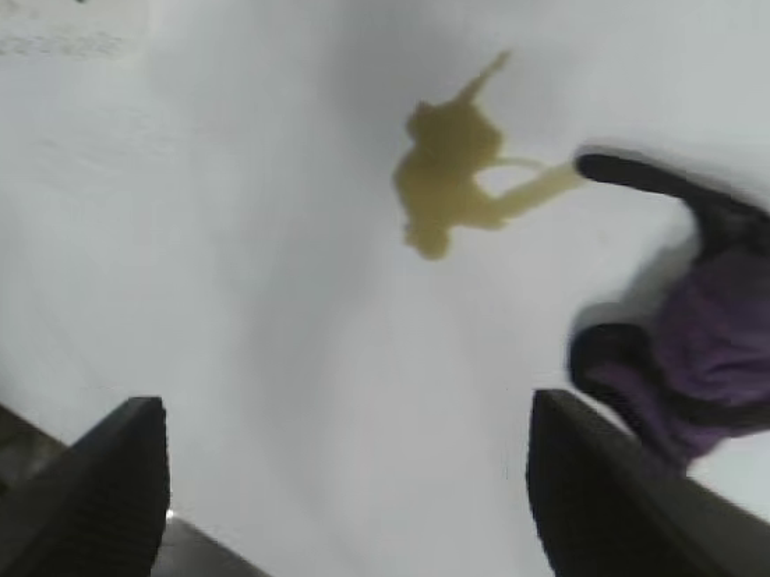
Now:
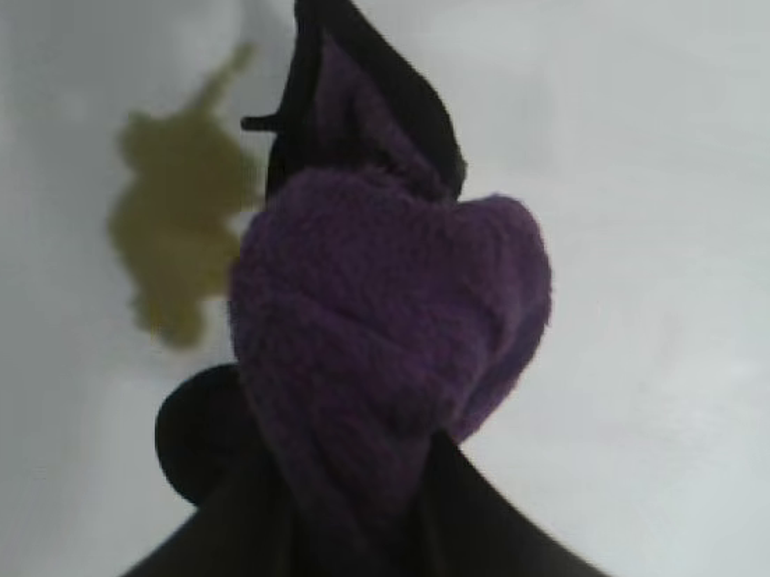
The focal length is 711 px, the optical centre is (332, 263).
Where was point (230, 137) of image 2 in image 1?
[484, 117]
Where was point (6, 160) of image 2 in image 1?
[335, 135]
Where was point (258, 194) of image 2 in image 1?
[500, 155]
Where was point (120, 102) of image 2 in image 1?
[409, 94]
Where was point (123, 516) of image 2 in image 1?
[403, 368]
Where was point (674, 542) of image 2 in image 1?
out of view
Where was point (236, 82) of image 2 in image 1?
[488, 78]
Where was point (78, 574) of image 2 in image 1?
[374, 402]
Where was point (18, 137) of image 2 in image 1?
[343, 119]
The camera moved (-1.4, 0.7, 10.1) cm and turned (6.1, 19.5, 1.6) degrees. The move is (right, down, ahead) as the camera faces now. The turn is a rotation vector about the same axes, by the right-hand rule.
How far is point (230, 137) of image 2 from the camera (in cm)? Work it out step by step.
Match in image 1: (484, 117)
Lens distortion: small
With the camera's turn undone = (484, 117) rotated by (-6.1, -19.5, -1.6) degrees = (236, 196)
Disparity in y = 196 - 137 = 59 px
Pixels from centre = 196 - 263 = -67 px
Depth = (focal length · move down - pixels from centre · move ahead) / disparity = (711 · 0.7 - (-67) · 10.1) / 59 = (497.7 - (-676.7)) / 59 = 1174.4 / 59 = 19.9 cm
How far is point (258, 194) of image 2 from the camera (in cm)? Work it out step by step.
Match in image 1: (500, 155)
Lens distortion: small
With the camera's turn undone = (500, 155) rotated by (-6.1, -19.5, -1.6) degrees = (252, 232)
Disparity in y = 232 - 194 = 38 px
Pixels from centre = 232 - 263 = -31 px
Depth = (focal length · move down - pixels from centre · move ahead) / disparity = (711 · 0.7 - (-31) · 10.1) / 38 = (497.7 - (-313.1)) / 38 = 810.8 / 38 = 21.3 cm
